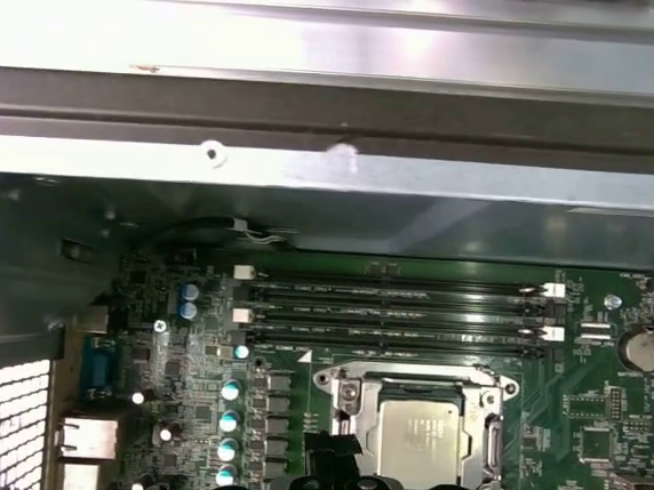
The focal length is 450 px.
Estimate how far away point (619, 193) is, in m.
0.081
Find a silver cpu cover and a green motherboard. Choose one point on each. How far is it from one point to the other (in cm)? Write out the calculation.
Silver cpu cover: at (424, 422), depth ≈ 21.6 cm
Green motherboard: at (234, 342), depth ≈ 20.6 cm
Gap across the image ≈ 9.8 cm
Depth gap = 21.6 - 20.6 = 1.0 cm
Distance = sqrt(gap across the image^2 + depth gap^2) = sqrt(9.8^2 + 1.0^2) = 9.9 cm
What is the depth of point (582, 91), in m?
0.256
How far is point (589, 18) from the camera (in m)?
0.259
